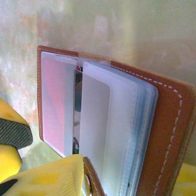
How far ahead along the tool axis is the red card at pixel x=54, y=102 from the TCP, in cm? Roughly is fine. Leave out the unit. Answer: 5
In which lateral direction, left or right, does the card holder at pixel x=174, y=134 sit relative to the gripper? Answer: right
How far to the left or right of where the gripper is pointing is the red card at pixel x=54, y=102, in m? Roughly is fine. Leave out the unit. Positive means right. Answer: -0.05
